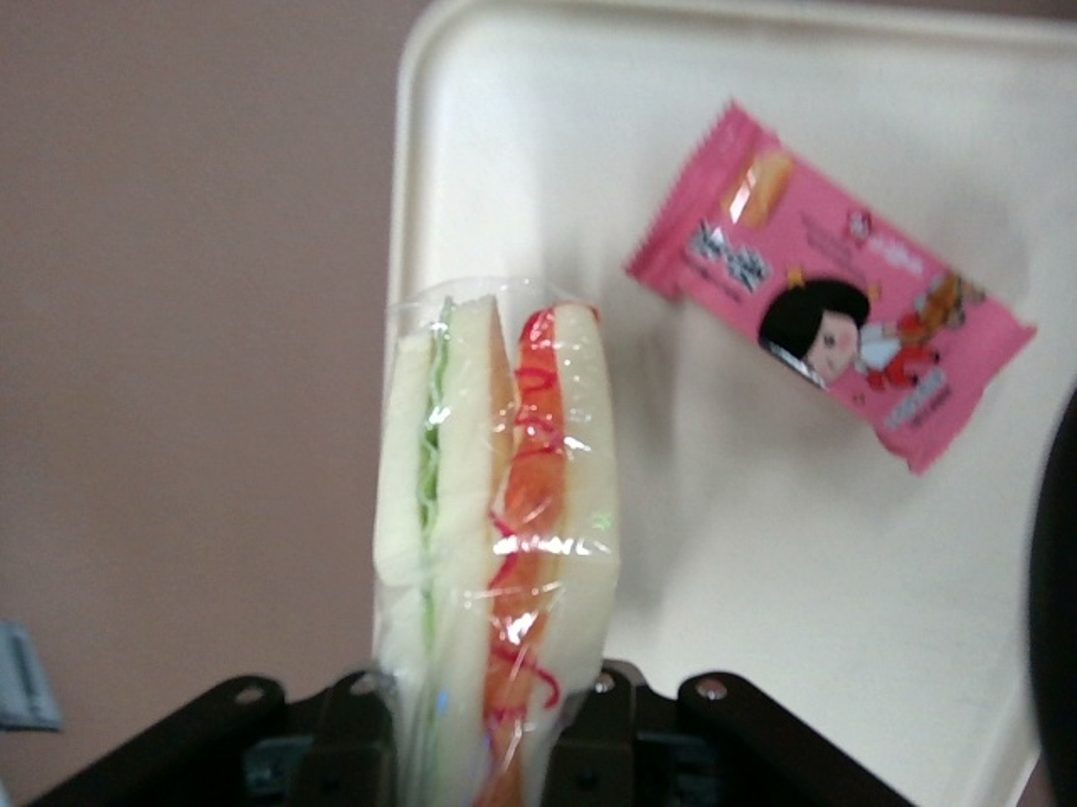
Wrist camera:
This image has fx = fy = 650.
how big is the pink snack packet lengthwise 11 centimetres
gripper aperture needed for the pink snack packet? 5 centimetres
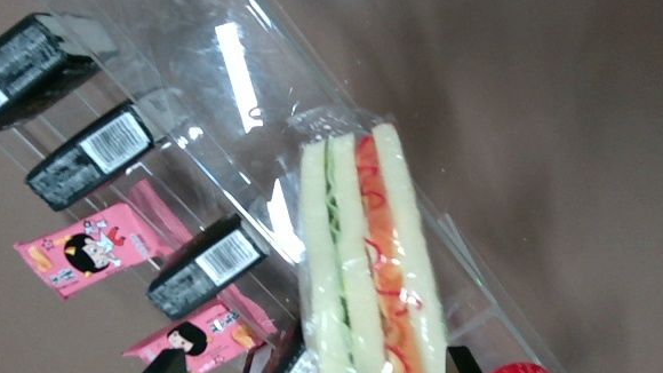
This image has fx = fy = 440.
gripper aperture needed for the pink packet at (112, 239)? 5 centimetres
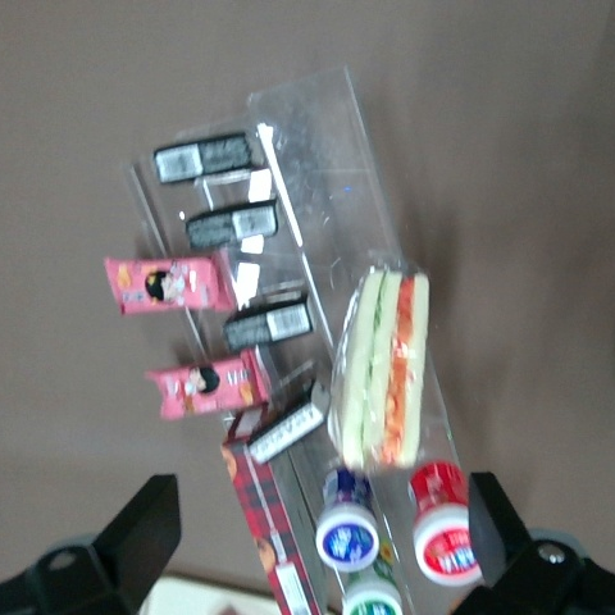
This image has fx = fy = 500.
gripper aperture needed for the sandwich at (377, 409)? 6 centimetres
